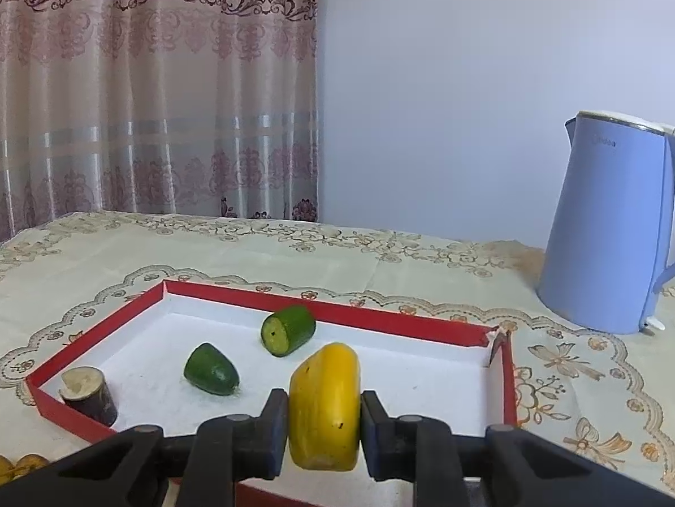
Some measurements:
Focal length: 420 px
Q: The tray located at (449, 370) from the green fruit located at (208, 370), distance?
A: 18.5 cm
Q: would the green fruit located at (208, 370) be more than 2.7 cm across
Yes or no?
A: yes
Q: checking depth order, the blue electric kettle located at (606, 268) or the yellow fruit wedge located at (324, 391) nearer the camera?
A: the yellow fruit wedge
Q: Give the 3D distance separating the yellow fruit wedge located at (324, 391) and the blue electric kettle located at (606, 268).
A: 39.1 cm
